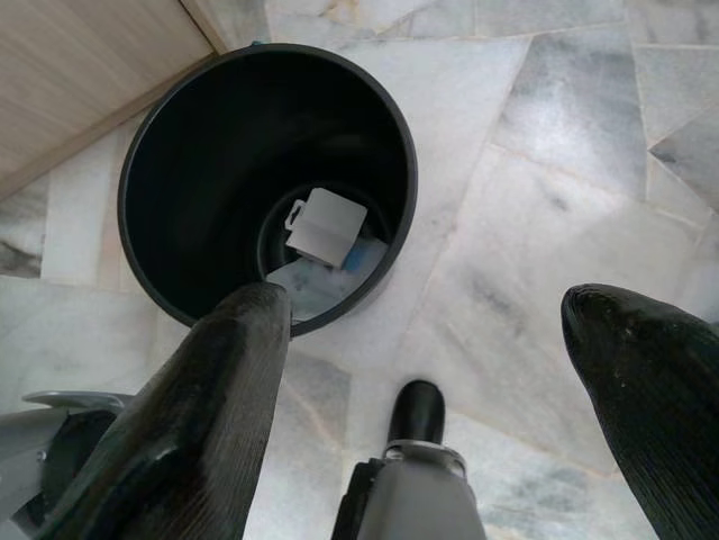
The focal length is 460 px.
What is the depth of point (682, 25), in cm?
67.1
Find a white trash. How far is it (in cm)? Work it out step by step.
Position in the image: (322, 228)
Edges: (292, 212), (355, 240)
Apparent size = √((355 - 292)² + (240 - 212)²) = 69 px
True size ≈ 10.3 cm
Depth = focal length · true size / apparent size = 460 · 10.3 / 69 = 68.7 cm
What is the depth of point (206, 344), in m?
0.07
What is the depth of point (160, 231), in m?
0.48
